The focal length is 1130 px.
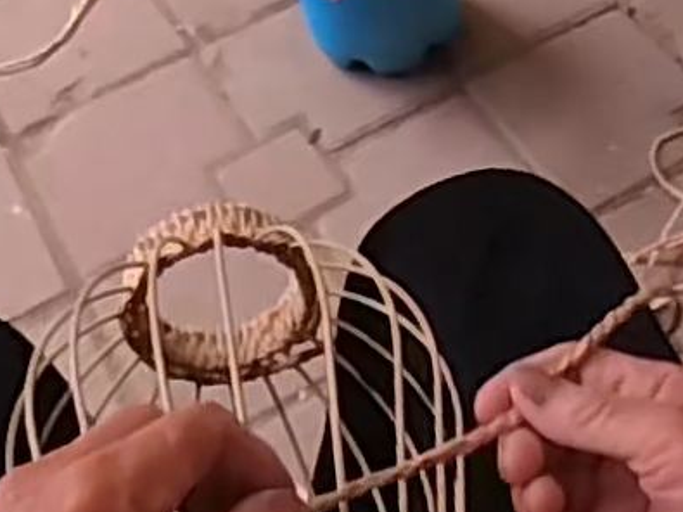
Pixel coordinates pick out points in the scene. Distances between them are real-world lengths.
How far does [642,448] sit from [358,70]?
0.821 meters

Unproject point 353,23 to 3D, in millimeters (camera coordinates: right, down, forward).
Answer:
(12, -219, 1049)

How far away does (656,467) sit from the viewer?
349 mm

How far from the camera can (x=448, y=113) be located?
1.120 m

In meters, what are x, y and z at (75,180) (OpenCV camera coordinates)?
(-0.254, -0.074, 1.107)

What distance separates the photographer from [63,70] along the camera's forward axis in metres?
1.189

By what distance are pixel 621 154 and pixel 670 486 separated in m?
0.755

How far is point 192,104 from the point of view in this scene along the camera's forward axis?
114.0 centimetres

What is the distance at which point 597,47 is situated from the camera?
3.757 ft

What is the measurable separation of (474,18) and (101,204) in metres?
0.419

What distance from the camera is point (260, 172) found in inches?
42.34

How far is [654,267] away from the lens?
967mm

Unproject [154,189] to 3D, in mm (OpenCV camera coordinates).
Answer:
(-176, -65, 1087)

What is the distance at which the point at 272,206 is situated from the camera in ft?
3.444

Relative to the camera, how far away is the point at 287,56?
116.9cm
